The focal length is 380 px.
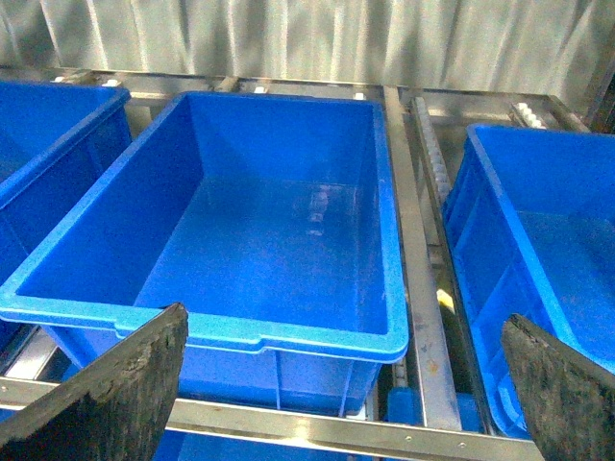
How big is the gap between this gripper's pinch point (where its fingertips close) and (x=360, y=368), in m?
0.26

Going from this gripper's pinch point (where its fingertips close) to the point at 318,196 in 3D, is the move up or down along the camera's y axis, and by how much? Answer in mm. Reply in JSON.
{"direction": "up", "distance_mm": 98}

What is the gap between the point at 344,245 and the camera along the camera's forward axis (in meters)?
0.62

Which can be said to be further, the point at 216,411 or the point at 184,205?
the point at 184,205

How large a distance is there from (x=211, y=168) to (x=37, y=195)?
0.32 meters

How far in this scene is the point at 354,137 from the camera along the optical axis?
0.69 m

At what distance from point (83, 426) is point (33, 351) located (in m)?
0.48

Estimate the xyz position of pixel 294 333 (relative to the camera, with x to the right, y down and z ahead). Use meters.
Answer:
(-0.010, 0.074, 0.294)

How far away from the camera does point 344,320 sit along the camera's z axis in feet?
1.66

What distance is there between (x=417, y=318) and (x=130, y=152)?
16.73 inches

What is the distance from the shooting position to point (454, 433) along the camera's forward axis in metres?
0.36

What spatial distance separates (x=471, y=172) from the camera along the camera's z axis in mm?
570

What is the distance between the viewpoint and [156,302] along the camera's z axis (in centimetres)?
51.6

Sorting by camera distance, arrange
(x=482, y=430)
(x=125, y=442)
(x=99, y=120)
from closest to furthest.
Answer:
(x=125, y=442) < (x=482, y=430) < (x=99, y=120)

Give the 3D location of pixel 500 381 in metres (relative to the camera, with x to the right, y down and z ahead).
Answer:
(0.198, 0.148, 0.391)

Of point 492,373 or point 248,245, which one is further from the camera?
point 248,245

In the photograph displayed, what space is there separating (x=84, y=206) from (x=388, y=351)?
342mm

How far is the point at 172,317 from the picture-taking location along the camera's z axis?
91mm

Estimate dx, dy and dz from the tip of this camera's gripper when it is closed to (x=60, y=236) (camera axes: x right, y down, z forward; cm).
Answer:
(-24.9, -2.2, 26.8)

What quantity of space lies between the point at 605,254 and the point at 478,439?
467mm

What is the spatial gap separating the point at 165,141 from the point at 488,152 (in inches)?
21.53

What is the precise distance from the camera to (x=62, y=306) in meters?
0.31

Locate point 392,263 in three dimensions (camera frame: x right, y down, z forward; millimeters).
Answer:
(81, 25, 363)

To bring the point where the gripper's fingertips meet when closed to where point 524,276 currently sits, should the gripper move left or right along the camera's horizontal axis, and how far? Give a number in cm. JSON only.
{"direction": "right", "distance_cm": 20.5}

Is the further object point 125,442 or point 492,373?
point 492,373

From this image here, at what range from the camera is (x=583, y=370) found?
0.08 meters

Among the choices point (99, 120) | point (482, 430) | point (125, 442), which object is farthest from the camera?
point (99, 120)
